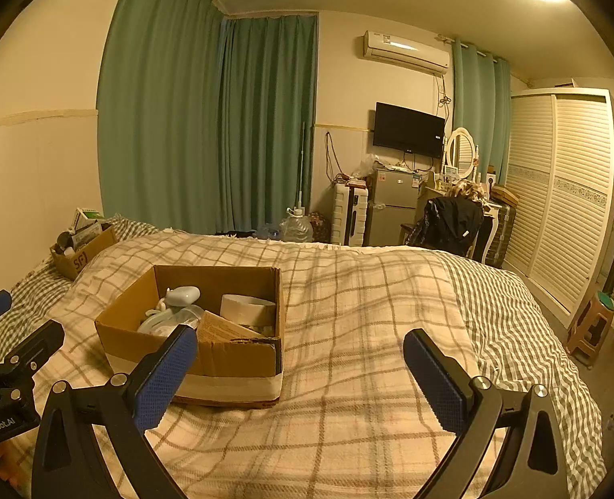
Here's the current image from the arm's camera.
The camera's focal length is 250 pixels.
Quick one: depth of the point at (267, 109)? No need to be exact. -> The camera is 7 feet from the point at (267, 109).
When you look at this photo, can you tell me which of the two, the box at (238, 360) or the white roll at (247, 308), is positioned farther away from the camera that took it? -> Looks like the white roll.
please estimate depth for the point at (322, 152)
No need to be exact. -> Approximately 7 feet.
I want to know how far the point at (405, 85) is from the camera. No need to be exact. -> About 6 feet.
